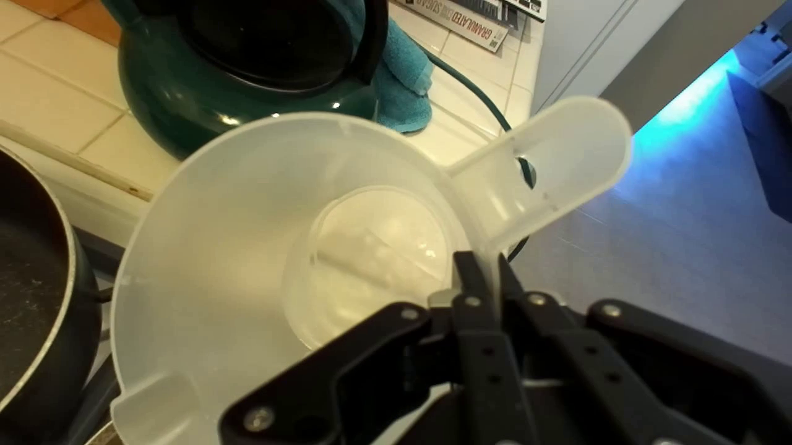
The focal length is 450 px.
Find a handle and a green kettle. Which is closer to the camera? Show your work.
Handle: pixel (573, 141), depth: about 15.0 cm
Green kettle: pixel (229, 62), depth: about 33.0 cm
Compare the depths: 15.0 < 33.0
Closer to the camera: handle
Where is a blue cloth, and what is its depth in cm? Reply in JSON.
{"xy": [403, 75], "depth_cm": 46.1}
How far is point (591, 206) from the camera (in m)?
2.186
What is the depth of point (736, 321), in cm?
209.9
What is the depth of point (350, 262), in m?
0.200
